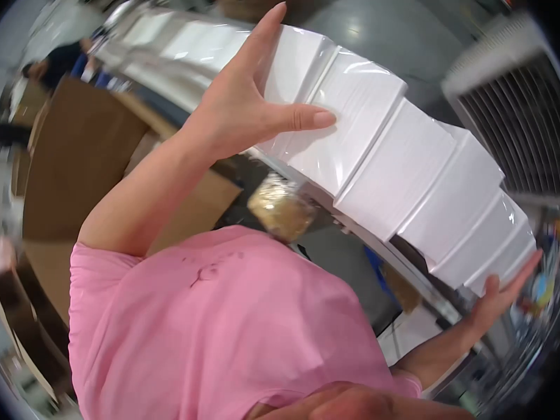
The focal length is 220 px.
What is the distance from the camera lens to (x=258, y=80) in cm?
16.5

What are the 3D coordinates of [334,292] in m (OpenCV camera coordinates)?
(0.072, 0.107, 0.256)

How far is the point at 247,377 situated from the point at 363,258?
1.156 m

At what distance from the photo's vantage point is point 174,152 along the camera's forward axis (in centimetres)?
14.8

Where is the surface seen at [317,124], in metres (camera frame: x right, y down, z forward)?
(0.030, -0.067, 0.157)

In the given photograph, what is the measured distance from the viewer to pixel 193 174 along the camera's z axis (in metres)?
0.157

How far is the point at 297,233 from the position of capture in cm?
47.0

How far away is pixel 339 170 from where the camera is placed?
0.565ft

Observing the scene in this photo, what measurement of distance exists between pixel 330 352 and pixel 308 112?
222mm

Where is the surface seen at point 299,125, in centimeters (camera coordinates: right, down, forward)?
(1.6, -6.5, 15.7)

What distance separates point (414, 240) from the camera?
18.1 centimetres

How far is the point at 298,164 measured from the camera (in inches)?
7.33

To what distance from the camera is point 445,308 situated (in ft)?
1.498

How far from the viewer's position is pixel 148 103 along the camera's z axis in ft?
1.447
